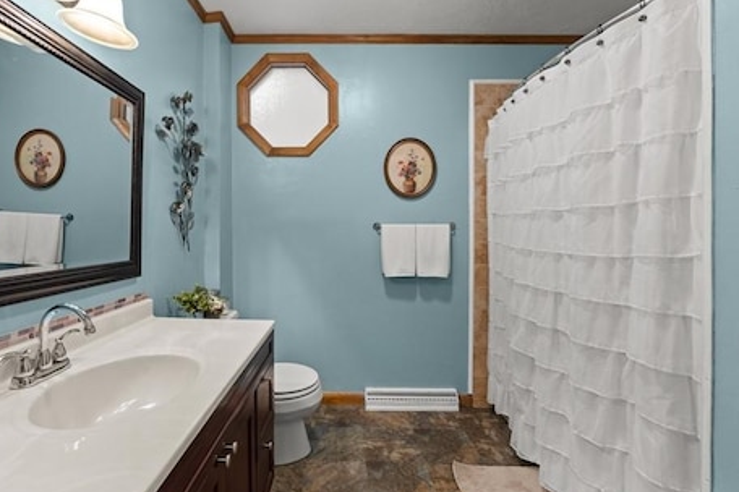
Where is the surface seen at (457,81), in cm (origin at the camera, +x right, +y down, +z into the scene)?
(55, -107, 258)

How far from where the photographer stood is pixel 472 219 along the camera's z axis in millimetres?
2615

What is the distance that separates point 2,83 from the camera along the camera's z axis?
34.3 inches

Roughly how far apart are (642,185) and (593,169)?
0.22m

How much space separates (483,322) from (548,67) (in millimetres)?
1527

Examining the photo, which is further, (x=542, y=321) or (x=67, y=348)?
(x=542, y=321)

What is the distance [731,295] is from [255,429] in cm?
131

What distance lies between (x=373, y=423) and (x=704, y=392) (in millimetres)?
1706

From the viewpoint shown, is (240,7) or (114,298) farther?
(240,7)

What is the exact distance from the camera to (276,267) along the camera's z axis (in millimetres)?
2502

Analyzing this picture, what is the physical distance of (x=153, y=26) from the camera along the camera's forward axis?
160cm

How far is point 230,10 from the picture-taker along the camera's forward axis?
212cm

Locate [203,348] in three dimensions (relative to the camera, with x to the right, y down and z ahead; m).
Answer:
(-0.54, 0.33, 1.20)

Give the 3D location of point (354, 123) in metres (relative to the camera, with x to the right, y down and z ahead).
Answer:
(-0.12, -0.80, 2.51)

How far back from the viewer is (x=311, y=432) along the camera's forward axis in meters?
2.19

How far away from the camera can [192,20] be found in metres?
2.00

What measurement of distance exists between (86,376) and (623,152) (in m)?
1.83

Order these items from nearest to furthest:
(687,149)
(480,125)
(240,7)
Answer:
(687,149) → (240,7) → (480,125)

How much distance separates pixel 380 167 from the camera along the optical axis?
2.54 meters

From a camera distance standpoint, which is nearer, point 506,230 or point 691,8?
point 691,8

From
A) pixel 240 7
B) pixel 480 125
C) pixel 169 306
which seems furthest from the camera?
pixel 480 125

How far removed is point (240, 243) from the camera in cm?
248

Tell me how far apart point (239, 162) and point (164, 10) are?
3.08 ft
